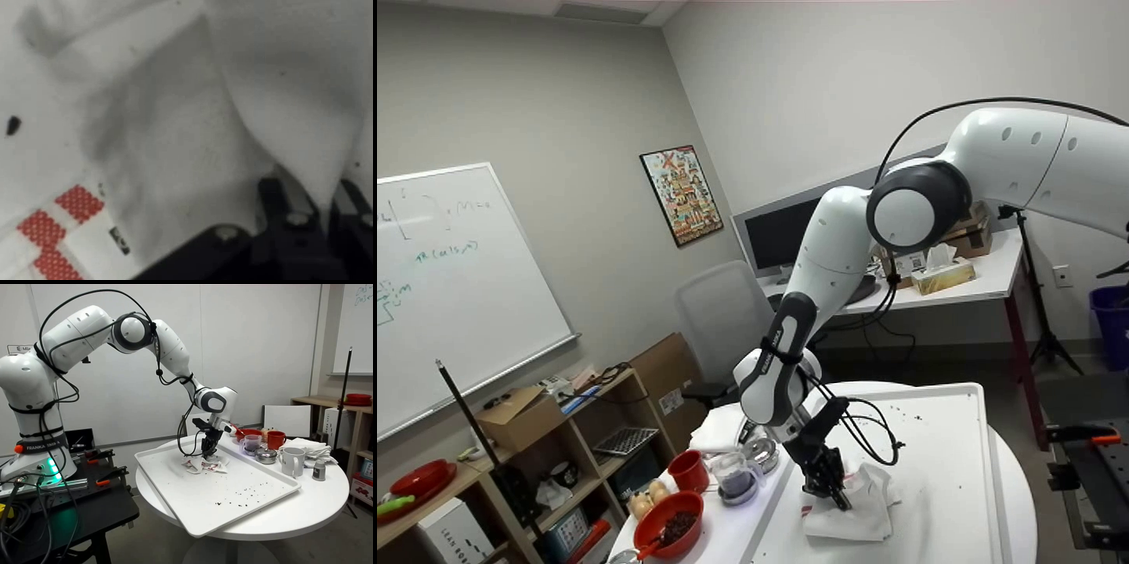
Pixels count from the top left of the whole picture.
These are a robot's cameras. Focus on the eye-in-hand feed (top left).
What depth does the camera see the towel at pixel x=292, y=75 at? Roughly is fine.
17 cm
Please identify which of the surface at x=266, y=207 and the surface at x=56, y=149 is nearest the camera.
the surface at x=266, y=207
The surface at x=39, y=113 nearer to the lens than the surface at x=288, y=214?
no
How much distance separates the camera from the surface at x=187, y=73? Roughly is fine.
18 cm
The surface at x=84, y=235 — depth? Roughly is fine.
17 cm
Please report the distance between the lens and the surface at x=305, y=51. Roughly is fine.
16 cm
